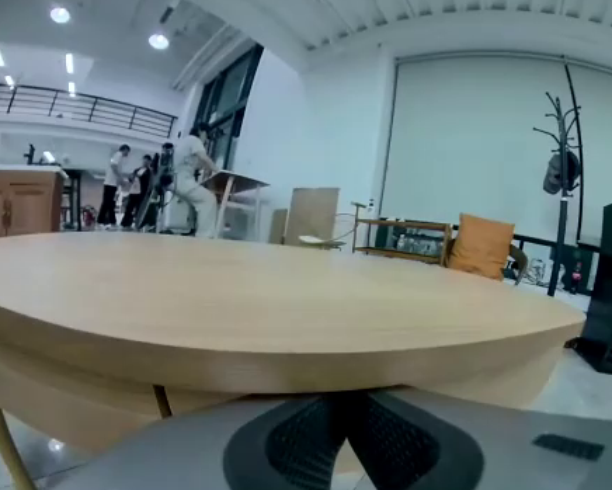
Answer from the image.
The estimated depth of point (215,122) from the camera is 4.60 m.
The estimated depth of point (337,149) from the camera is 2.08 m.
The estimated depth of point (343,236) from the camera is 1.95 m.
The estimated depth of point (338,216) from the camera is 2.03 m.
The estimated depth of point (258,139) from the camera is 2.98 m.
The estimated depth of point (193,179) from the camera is 2.21 m.
